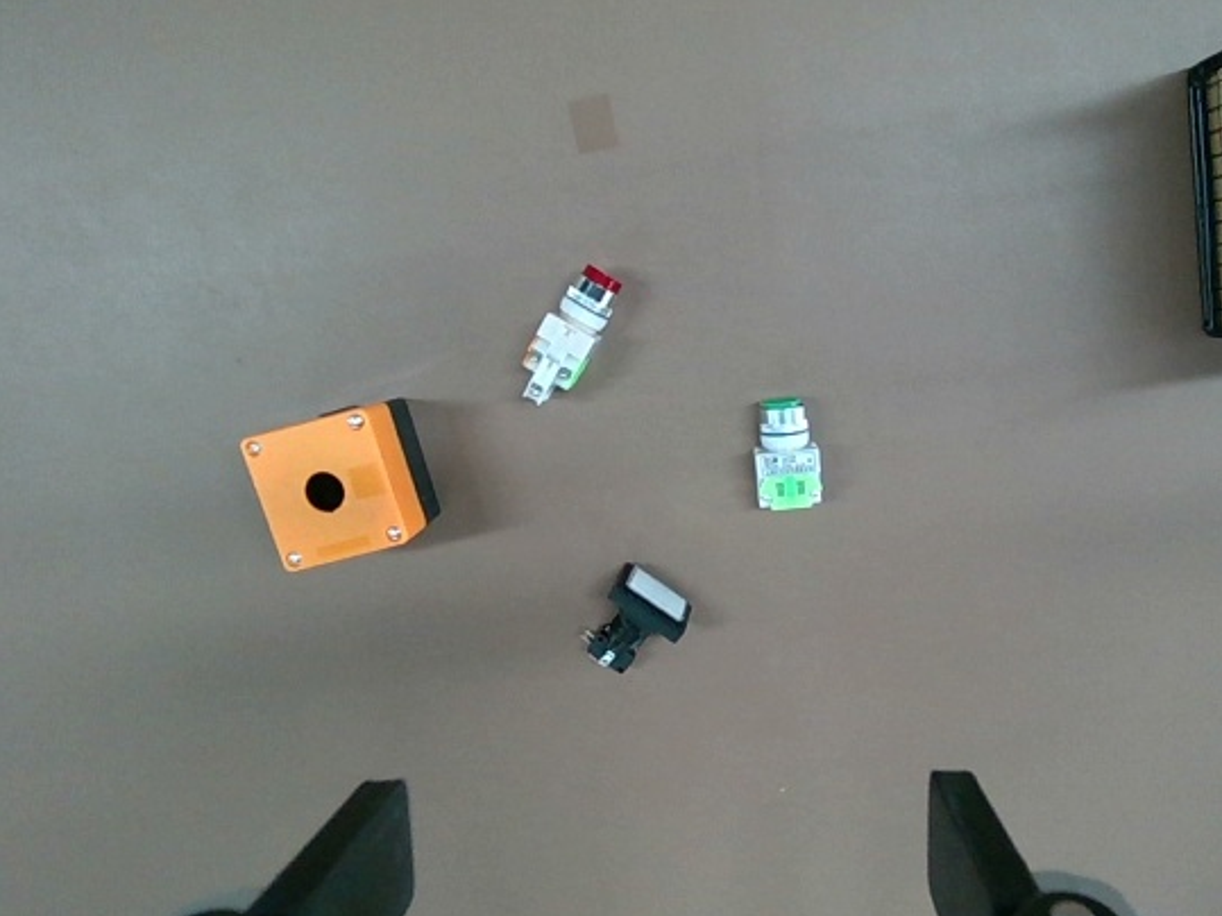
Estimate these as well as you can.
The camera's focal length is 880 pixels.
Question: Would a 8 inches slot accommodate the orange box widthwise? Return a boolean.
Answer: True

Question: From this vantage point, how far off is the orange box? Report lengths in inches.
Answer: 19

